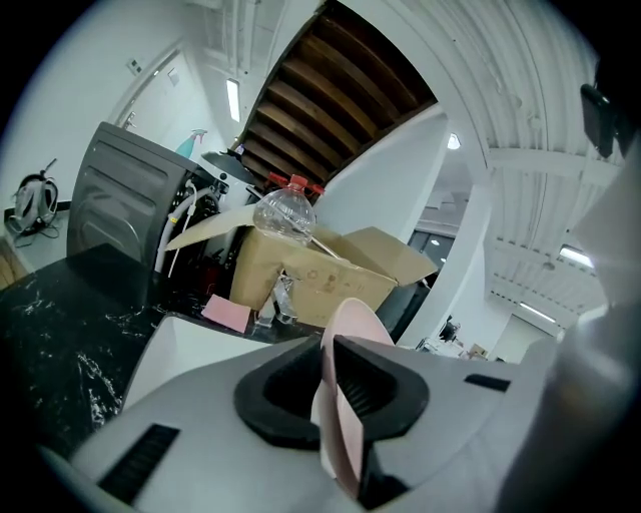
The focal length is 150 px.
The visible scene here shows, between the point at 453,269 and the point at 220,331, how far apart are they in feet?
5.72

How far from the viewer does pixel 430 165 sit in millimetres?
845

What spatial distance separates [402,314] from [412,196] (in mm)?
1030

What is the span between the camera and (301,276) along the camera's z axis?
0.42 meters

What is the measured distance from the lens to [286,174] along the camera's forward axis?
6.444ft

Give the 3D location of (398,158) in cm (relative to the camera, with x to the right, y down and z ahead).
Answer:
(68.5, -91.6, 114.9)

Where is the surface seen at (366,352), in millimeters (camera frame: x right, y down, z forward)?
(26, 56, 81)

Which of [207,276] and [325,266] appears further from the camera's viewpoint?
[207,276]

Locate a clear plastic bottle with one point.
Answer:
(285, 210)

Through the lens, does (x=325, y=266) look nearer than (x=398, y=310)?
Yes

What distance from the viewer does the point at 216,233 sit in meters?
0.31

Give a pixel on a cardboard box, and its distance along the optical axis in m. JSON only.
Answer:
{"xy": [321, 271], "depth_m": 0.434}

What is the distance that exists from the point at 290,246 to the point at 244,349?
0.868 ft

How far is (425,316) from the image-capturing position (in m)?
1.25

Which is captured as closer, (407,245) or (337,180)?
(407,245)

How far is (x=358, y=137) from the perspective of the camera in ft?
4.58

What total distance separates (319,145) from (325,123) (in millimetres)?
285

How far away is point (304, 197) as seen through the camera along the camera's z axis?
1.840 ft

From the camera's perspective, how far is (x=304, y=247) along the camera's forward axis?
1.315 ft
